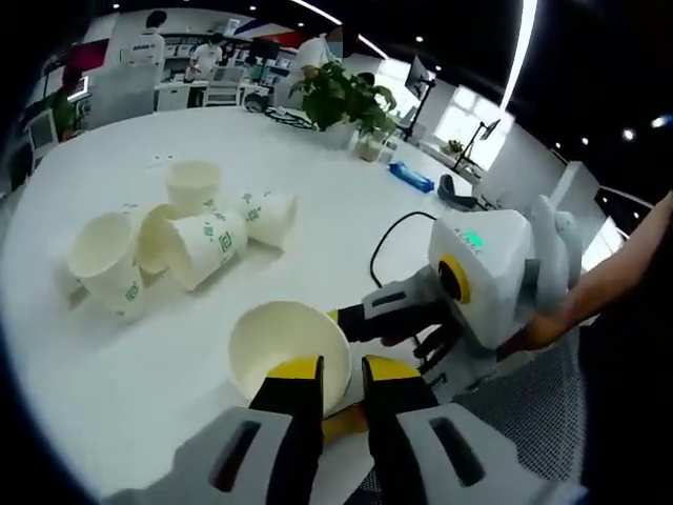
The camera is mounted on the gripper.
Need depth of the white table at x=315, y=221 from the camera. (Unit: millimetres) Estimated at 359 mm.
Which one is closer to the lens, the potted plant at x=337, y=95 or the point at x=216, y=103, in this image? That's the potted plant at x=337, y=95.
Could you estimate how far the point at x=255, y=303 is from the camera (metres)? The camera is 0.215 m from the point at x=255, y=303.
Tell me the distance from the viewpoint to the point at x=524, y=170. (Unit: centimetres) I'd say 342.9 cm.
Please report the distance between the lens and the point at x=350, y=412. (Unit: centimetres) I'd estimate 12.4 cm.
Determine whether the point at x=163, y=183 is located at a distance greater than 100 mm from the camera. yes
